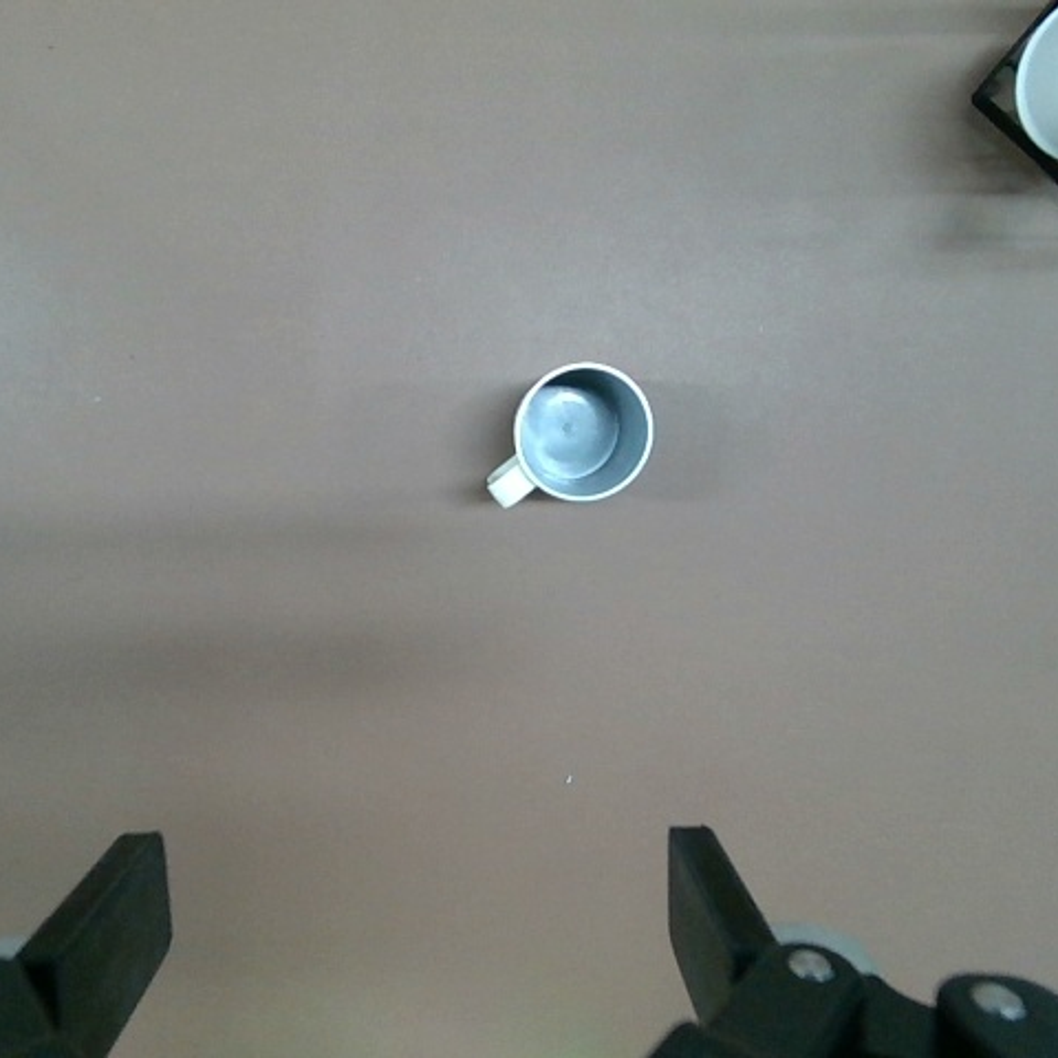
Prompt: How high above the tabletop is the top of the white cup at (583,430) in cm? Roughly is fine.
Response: Its top is 4 centimeters up.

